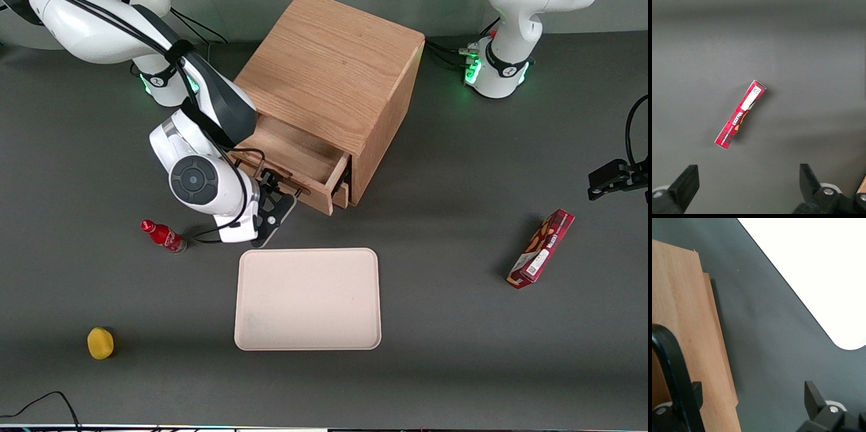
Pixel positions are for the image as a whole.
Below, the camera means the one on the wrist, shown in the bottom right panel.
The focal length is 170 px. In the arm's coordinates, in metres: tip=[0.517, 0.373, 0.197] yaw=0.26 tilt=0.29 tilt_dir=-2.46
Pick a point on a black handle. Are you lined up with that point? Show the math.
Black handle: at (667, 365)
Going straight down, the gripper lands at: (786, 326)
Offset right in the picture ≈ -0.026 m
Offset up in the picture ≈ 0.045 m (measured in the arm's xy plane; from this camera angle, the point appears below the landing spot)
Picture right, in the arm's axes = (cos(yaw), sin(yaw)) = (cos(0.26), sin(0.26)) = (0.966, 0.257)
Picture up, in the arm's axes = (-sin(yaw), cos(yaw)) = (-0.257, 0.966)
Move = offset right · picture right + offset up · picture up = -0.026 · (0.966, 0.257) + 0.045 · (-0.257, 0.966) = (-0.037, 0.037) m
Target = tip + move = (0.517, 0.373) + (-0.037, 0.037) = (0.480, 0.410) m
Distance to move = √((-0.037)² + 0.037²) = 0.052 m
Lined up (within 0.02 m)? 0.052 ≥ 0.02, so no
